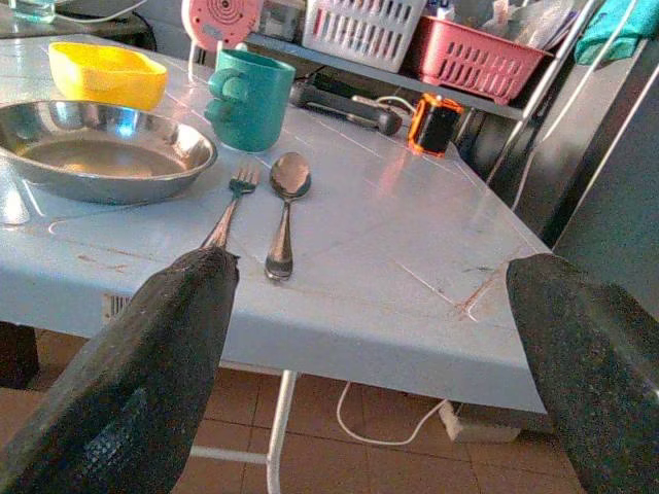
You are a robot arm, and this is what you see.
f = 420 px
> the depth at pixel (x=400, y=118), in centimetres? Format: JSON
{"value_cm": 69.6}
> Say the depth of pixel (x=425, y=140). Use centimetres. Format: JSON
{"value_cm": 67.8}
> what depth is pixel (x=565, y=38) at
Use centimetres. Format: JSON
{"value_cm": 81.7}
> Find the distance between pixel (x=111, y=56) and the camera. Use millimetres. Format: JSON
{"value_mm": 453}
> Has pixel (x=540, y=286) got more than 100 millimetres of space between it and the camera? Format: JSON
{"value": false}
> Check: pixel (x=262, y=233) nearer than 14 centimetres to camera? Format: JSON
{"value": false}
